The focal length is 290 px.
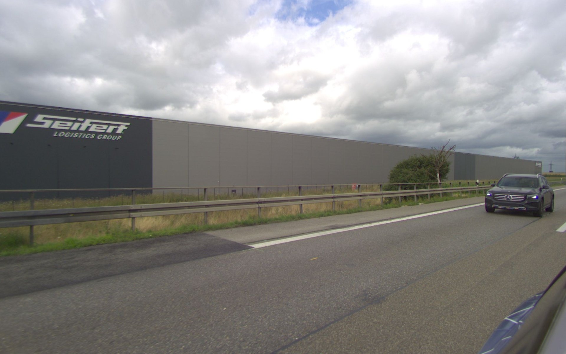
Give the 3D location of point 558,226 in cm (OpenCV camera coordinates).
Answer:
(848, 154, 889)

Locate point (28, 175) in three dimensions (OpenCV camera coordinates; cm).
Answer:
(-3959, 32, 4624)

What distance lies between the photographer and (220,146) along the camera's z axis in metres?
66.8

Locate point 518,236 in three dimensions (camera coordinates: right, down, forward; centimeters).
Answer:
(610, 154, 746)

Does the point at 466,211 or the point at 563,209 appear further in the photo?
the point at 563,209

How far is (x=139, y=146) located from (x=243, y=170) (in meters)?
23.5

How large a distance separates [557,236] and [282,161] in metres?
71.2

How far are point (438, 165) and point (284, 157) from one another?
53906mm

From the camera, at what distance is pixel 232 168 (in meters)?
68.8

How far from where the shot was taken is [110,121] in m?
53.1

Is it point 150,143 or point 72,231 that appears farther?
point 150,143

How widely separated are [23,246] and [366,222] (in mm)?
19367

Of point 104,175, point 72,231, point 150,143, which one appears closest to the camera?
point 72,231

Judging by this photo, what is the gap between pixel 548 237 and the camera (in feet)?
24.1

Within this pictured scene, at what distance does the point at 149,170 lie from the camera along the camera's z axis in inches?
2264

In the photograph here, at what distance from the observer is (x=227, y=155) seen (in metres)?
68.0

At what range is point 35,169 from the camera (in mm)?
46733

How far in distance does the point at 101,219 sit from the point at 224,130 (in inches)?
2438

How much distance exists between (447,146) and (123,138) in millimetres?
52546

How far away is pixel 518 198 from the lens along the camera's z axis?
37.5ft

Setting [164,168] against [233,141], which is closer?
[164,168]

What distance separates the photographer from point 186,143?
6189cm

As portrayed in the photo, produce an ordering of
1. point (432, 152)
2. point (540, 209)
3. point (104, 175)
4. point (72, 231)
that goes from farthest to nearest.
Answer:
point (104, 175)
point (432, 152)
point (72, 231)
point (540, 209)
